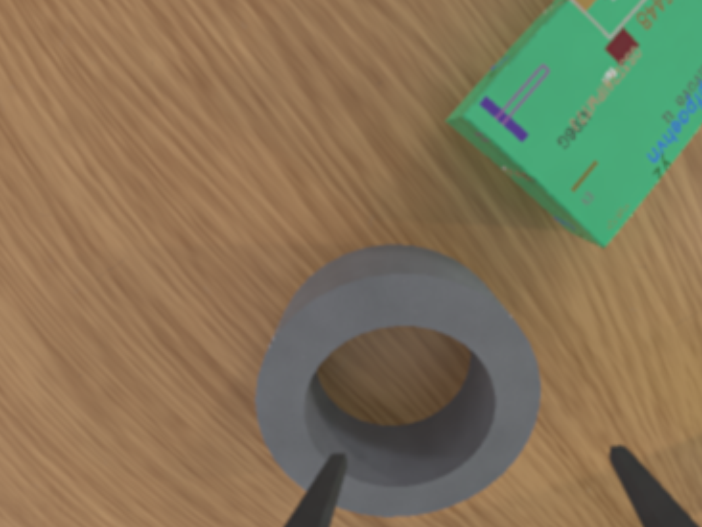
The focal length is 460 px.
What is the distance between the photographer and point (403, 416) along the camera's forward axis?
225 mm

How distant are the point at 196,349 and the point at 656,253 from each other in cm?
23.9

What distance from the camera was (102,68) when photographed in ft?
0.608

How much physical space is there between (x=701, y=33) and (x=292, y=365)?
0.709 ft

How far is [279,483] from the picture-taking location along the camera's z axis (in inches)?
9.40

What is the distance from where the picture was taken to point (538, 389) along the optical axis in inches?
6.56

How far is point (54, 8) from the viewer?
177 millimetres

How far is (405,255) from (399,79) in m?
0.075

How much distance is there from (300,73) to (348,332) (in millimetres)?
110

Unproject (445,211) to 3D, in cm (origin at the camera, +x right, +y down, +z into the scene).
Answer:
(4.1, -2.3, 19.8)

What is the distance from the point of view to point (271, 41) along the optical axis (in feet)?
0.598

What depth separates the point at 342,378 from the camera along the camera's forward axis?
220mm

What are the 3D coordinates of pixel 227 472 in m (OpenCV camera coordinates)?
(-0.074, 0.116, 0.238)

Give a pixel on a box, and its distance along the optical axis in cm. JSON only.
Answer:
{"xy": [605, 87], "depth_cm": 14.7}

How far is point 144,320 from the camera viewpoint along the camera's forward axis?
216 millimetres
